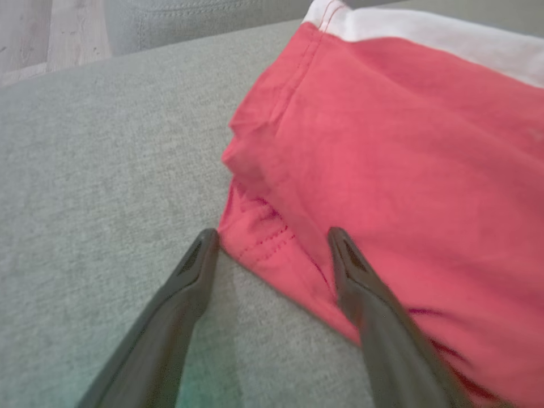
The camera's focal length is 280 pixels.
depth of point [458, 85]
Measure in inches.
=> 5.0 inches
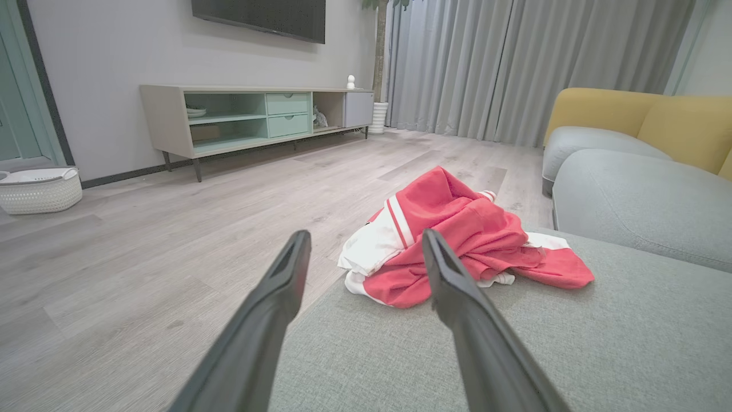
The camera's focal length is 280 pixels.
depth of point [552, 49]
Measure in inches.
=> 114.6 inches
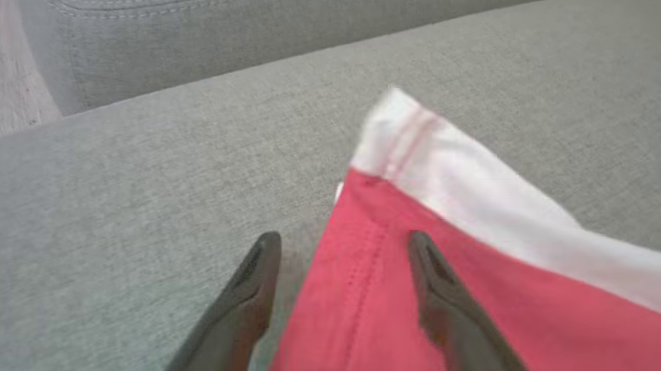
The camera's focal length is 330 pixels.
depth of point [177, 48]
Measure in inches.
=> 10.1 inches
